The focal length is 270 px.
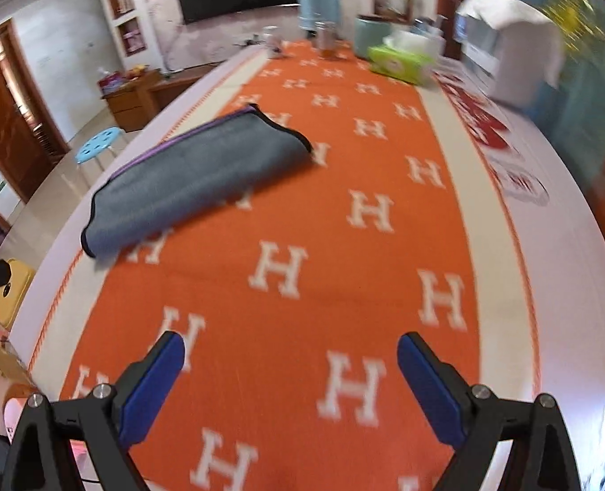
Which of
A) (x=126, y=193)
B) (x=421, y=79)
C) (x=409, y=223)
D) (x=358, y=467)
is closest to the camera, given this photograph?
(x=358, y=467)

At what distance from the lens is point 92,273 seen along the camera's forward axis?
0.818ft

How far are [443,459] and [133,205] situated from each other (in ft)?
1.344

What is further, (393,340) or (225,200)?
(225,200)

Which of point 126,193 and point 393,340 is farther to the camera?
point 126,193

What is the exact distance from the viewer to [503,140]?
373mm

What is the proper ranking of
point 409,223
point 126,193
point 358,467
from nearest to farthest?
1. point 358,467
2. point 409,223
3. point 126,193

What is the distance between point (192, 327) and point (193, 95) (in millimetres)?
553

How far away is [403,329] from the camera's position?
200mm

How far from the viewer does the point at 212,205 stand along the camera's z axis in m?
0.294

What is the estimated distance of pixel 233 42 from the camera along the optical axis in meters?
1.818

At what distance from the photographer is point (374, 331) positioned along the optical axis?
201 mm

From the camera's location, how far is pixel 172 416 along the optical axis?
16.4cm

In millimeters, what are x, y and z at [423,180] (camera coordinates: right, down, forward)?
(148, -80, 302)

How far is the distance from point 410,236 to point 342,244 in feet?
0.227

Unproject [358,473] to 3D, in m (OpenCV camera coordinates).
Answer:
(0.041, 0.157, 0.137)

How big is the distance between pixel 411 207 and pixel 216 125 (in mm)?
319

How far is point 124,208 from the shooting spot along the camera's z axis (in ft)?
0.949

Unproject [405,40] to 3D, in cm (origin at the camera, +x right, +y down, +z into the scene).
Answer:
(23.9, -47.0, 45.8)

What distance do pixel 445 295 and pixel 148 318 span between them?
0.269 metres

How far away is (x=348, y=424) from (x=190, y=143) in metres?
0.405

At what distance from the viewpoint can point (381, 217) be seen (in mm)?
270
